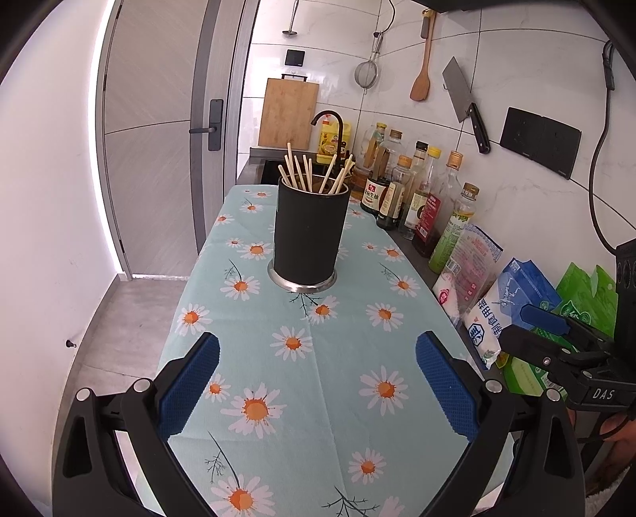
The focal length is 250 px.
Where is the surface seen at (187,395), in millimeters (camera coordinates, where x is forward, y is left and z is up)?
(73, 49, -48)

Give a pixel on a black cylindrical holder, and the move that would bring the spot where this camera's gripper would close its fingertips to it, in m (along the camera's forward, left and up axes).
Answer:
[308,235], offset (0.210, 0.016, 0.078)

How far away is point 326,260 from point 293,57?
1098 mm

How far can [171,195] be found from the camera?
118.7 cm

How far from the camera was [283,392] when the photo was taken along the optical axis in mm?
249

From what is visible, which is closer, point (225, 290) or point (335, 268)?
point (225, 290)

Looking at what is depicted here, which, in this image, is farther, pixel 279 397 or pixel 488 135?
pixel 488 135

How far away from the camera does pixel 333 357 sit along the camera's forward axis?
299 mm

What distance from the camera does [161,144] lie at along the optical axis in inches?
39.47

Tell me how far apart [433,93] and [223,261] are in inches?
27.67

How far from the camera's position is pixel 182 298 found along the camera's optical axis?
0.338 metres

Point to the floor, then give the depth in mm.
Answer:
(119,318), 1160 mm

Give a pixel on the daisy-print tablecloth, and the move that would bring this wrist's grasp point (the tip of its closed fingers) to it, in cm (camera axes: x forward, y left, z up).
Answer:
(318, 378), offset (14.0, 0.2, -9.8)

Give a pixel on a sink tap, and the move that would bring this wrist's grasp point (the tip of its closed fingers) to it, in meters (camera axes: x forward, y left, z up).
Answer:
(340, 134), offset (0.869, -0.094, 0.633)

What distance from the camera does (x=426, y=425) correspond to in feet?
0.749

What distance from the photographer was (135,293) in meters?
1.346

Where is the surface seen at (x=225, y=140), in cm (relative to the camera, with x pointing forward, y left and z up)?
(107.2, 48.5, 64.4)

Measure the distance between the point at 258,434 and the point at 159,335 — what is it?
4.303 feet

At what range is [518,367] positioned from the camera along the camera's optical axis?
266mm

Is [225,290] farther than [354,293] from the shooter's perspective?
No

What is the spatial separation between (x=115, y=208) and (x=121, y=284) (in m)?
0.584
